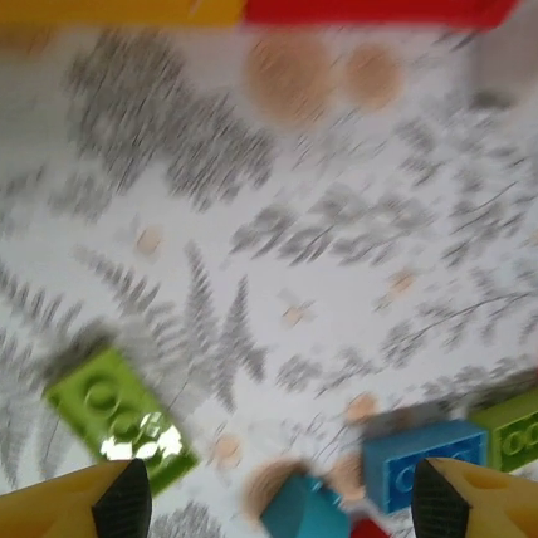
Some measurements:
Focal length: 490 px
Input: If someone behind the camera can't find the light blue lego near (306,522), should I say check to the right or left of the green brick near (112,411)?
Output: right
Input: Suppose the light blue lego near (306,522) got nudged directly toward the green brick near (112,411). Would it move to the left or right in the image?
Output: left
